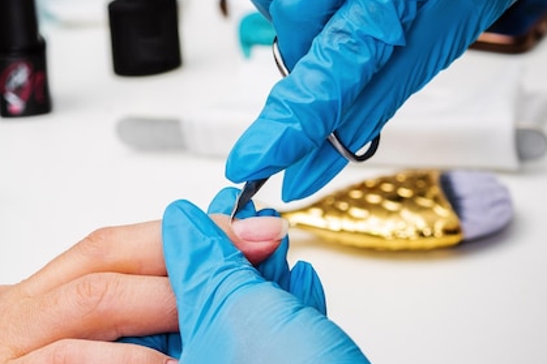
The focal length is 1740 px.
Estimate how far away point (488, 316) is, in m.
0.774
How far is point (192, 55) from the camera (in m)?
1.022
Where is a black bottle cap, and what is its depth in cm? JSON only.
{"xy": [13, 3], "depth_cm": 92.5}
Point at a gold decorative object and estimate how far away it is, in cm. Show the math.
Location: (385, 214)
Endpoints: (285, 217), (456, 212)
Apparent span = √((456 − 285)² + (217 − 212)²) = 171 px
Actual span ≈ 8.0 cm
Depth = focal length × actual span / apparent span = 1740 × 8.0 / 171 = 81.4 cm
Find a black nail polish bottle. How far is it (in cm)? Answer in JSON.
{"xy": [17, 39], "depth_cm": 93.4}
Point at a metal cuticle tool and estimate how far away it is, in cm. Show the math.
Location: (330, 138)
Endpoints: (230, 215), (333, 132)
Apparent span = √((333 − 230)² + (215 − 132)²) = 132 px
Actual span ≈ 5.2 cm
Depth = focal length × actual span / apparent span = 1740 × 5.2 / 132 = 68.5 cm
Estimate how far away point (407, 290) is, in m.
0.792
